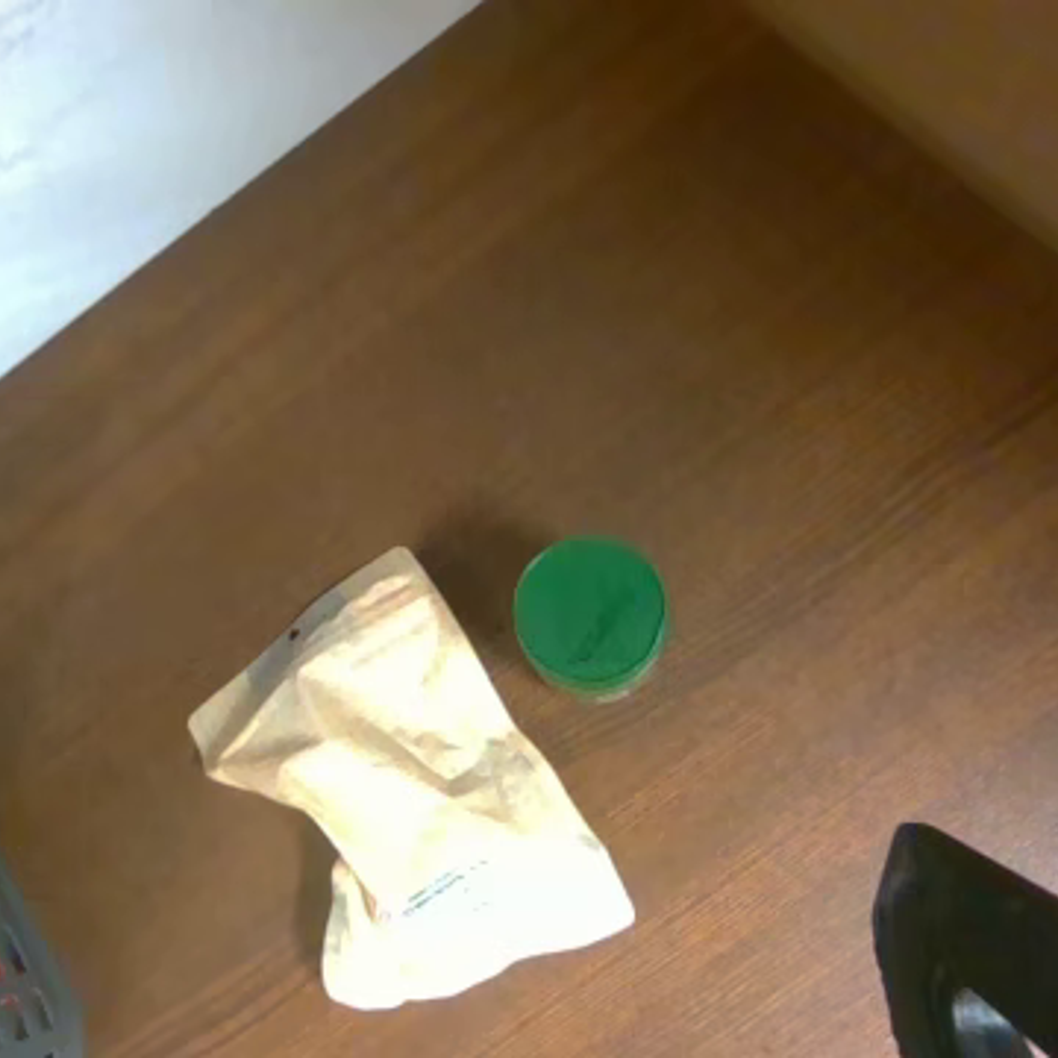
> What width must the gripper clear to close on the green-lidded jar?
64 mm.
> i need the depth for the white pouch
471 mm.
